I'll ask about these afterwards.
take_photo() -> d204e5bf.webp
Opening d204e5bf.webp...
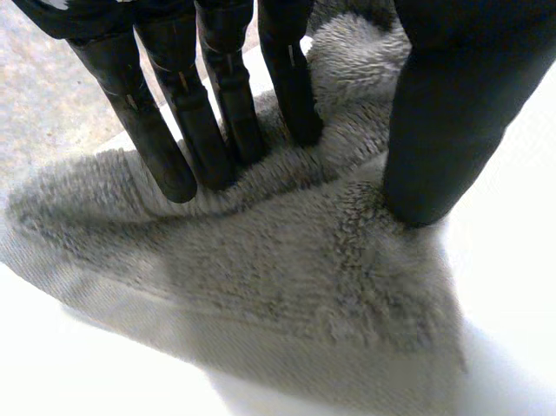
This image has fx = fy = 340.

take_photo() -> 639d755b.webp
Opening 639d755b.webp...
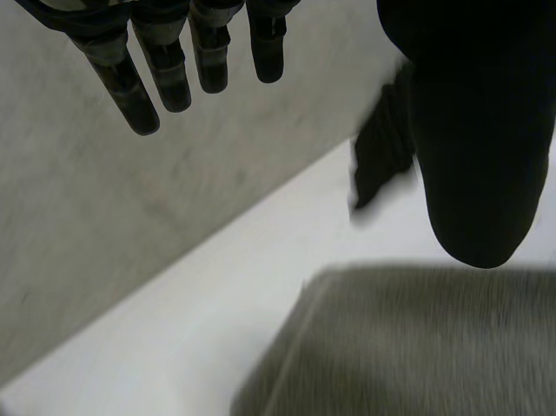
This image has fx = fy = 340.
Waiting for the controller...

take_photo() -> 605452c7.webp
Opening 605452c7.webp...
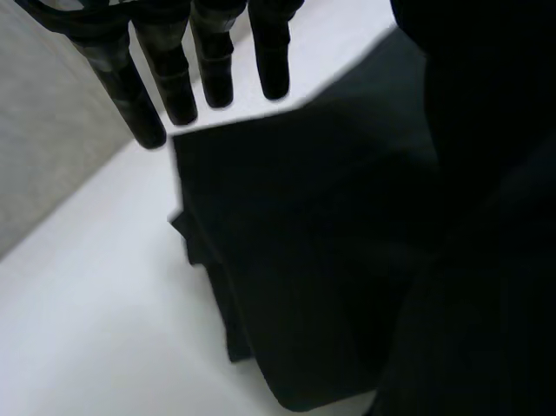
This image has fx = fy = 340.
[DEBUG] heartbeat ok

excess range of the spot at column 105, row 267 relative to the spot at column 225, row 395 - 119 mm
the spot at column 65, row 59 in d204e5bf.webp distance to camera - 470 mm
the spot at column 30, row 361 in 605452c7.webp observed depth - 289 mm
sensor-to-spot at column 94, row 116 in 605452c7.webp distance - 481 mm
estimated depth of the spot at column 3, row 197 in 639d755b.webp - 502 mm
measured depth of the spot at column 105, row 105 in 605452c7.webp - 488 mm
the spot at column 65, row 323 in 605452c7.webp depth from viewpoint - 304 mm
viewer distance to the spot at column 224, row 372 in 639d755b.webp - 329 mm
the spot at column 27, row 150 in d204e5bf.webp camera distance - 471 mm
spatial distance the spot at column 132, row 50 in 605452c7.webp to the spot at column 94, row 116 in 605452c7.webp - 114 mm
